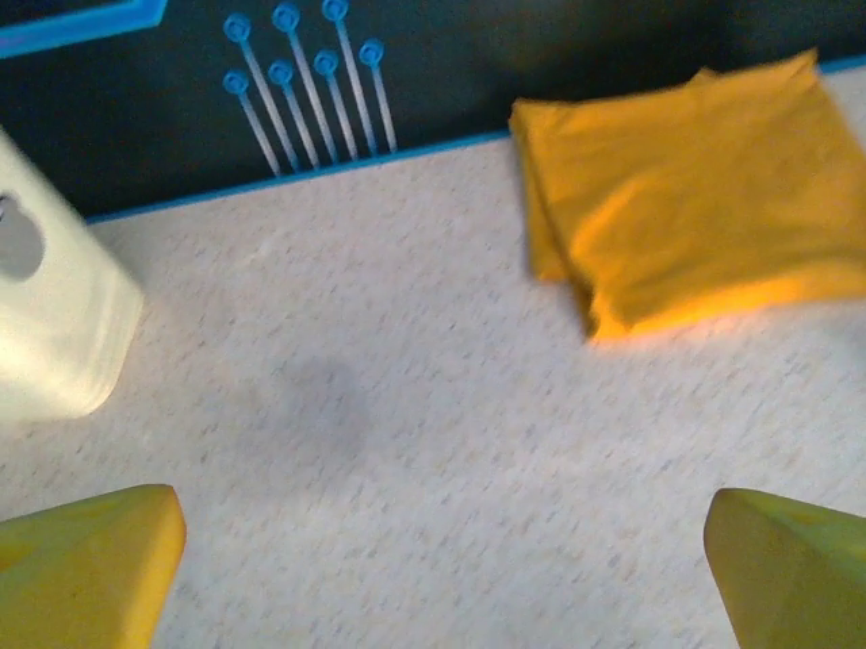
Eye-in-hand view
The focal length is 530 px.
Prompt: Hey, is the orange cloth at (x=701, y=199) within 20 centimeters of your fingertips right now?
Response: no

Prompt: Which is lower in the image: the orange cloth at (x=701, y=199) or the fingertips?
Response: the fingertips

